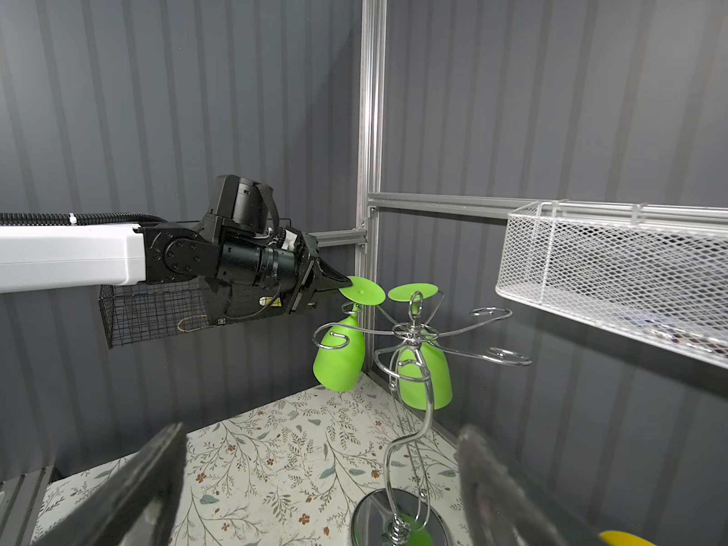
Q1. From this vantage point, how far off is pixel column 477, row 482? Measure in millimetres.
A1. 92 mm

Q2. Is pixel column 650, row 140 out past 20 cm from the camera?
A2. yes

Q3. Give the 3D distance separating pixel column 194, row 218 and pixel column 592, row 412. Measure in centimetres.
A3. 75.0 cm

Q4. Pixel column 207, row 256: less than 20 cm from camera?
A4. no

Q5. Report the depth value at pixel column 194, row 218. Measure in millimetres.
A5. 582 mm

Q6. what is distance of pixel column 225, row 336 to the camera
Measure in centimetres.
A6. 68.1 cm

